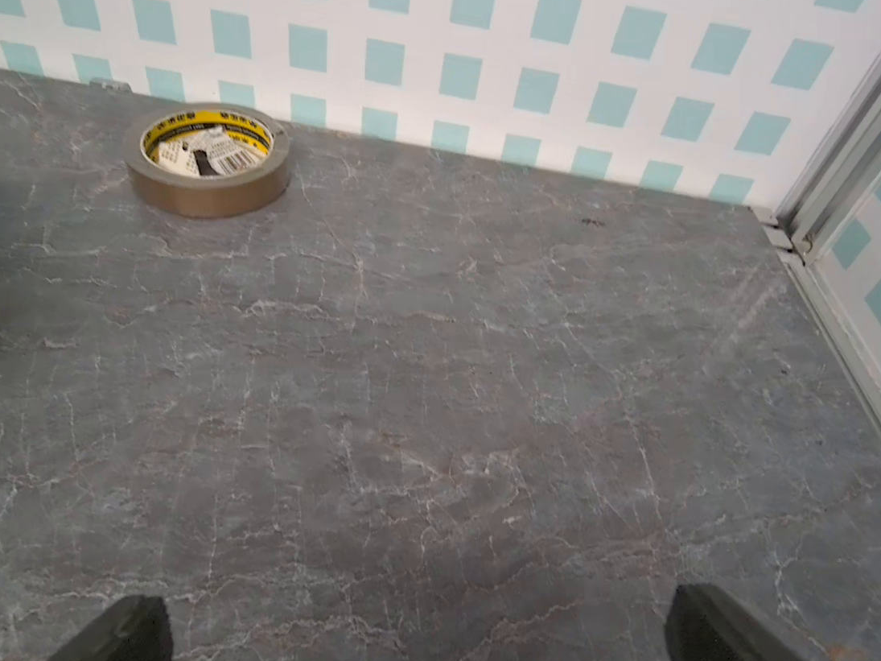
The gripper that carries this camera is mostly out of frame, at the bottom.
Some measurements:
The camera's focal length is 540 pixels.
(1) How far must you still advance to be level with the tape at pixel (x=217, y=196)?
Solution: About 251 mm
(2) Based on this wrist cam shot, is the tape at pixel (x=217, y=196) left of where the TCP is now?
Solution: Yes
